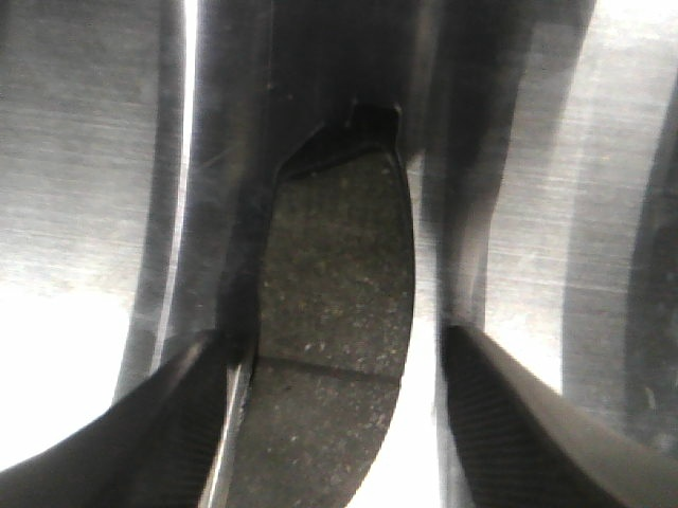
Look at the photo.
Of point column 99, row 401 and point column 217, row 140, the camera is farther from point column 99, row 401.
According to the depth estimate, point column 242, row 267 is 13.3 centimeters from the camera.
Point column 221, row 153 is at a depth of 12.4 centimeters.
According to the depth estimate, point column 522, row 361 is 13.8 centimeters from the camera.
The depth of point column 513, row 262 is 13.0 centimeters.
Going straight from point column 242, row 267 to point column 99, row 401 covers 6.2 centimeters.
